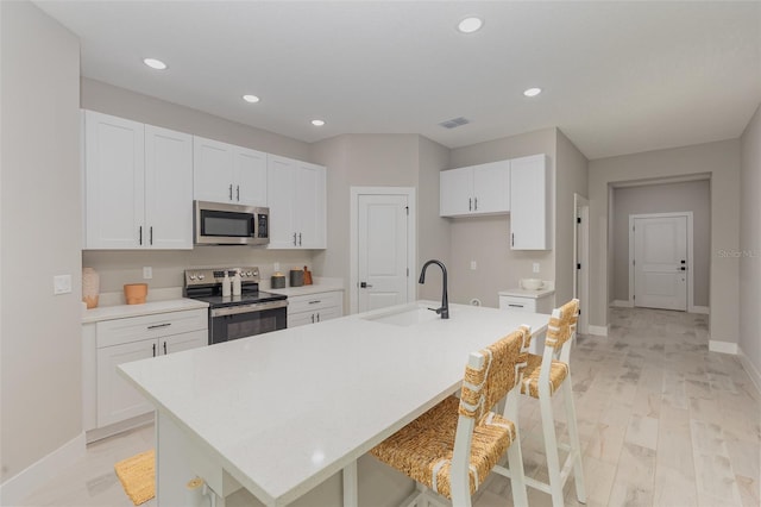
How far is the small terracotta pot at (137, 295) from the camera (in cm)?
305.3
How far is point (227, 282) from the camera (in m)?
3.64
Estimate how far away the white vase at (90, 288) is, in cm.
281.6
